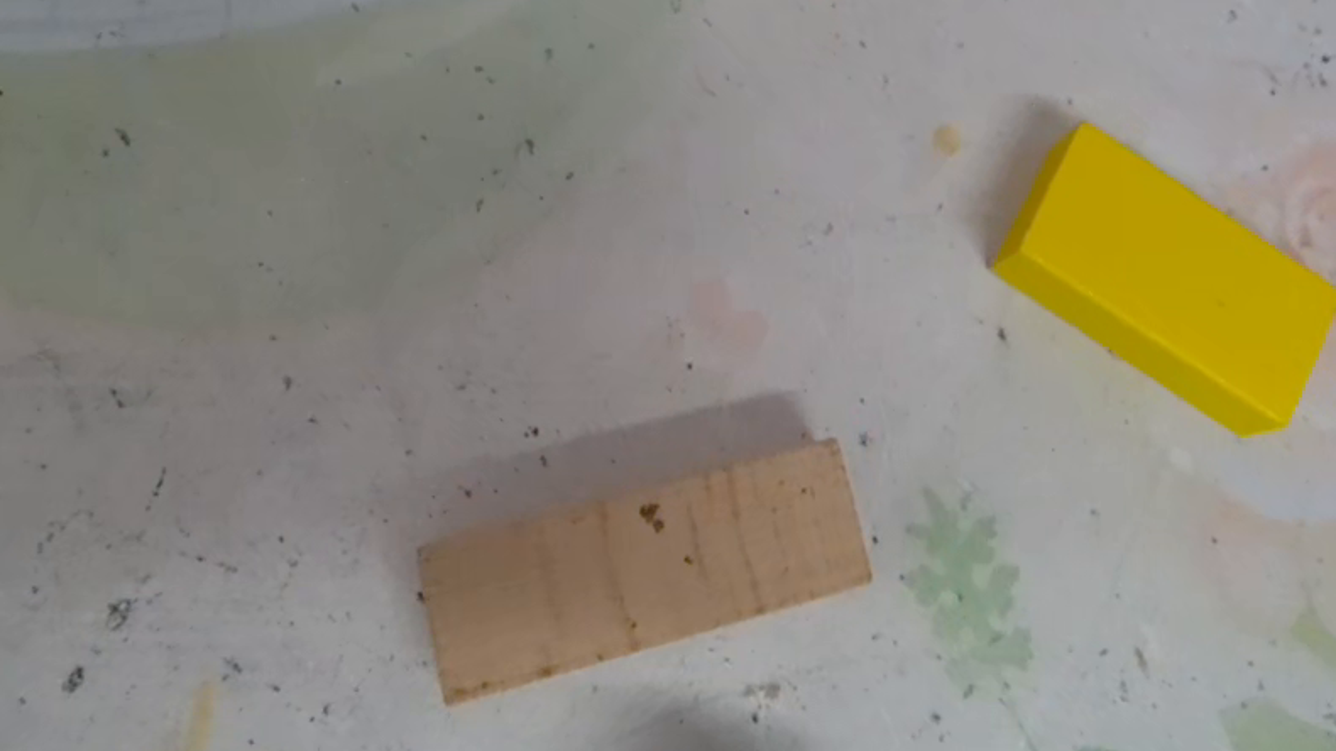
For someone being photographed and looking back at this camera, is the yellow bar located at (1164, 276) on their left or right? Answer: left
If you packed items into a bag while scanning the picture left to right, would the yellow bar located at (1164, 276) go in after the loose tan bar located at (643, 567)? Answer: yes
